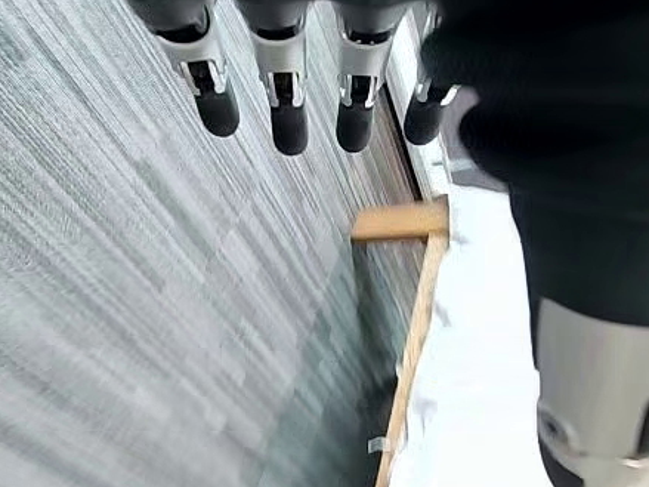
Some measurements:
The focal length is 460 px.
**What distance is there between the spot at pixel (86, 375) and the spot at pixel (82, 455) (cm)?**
The distance is about 11.1 cm.

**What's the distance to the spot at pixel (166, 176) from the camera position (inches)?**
Close to 31.5 in.

